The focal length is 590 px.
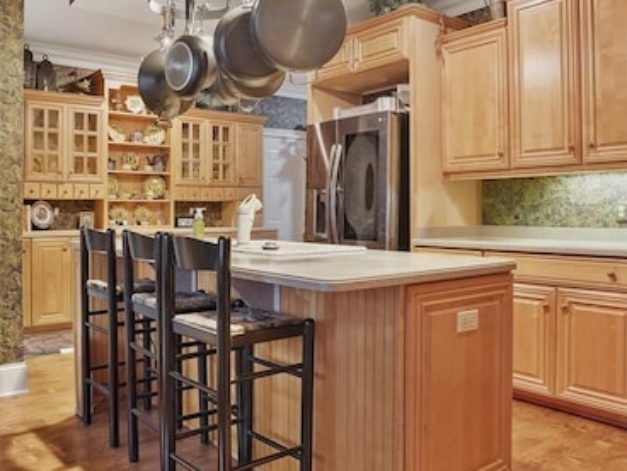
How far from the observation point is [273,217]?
7058 mm

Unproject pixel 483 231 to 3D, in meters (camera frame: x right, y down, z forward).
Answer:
(1.20, -0.04, 4.28)

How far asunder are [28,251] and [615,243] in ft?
14.9

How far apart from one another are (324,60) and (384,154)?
1750 millimetres

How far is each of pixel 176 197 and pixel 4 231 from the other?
2624mm

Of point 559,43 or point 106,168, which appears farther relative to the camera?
point 106,168

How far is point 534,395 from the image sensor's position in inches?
132

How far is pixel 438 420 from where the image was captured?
198cm

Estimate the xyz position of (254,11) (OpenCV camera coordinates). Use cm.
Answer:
(-22, -84, 217)

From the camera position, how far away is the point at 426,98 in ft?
13.2

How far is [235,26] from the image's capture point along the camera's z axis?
2.37 metres

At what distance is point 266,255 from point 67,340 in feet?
10.6

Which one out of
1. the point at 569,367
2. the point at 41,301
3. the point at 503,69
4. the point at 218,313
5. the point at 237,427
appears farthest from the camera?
the point at 41,301

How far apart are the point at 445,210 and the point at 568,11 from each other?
4.72 ft

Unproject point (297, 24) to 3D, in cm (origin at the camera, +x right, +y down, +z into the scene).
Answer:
(-6, -80, 220)

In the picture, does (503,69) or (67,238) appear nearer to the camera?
(503,69)

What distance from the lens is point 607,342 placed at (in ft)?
9.87

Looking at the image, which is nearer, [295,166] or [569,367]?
[569,367]

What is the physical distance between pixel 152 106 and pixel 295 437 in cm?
190

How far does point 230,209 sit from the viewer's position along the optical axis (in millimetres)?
6564

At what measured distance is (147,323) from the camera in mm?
2821

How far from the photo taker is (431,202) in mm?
4036

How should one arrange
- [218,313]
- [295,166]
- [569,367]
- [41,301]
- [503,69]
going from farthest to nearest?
1. [295,166]
2. [41,301]
3. [503,69]
4. [569,367]
5. [218,313]
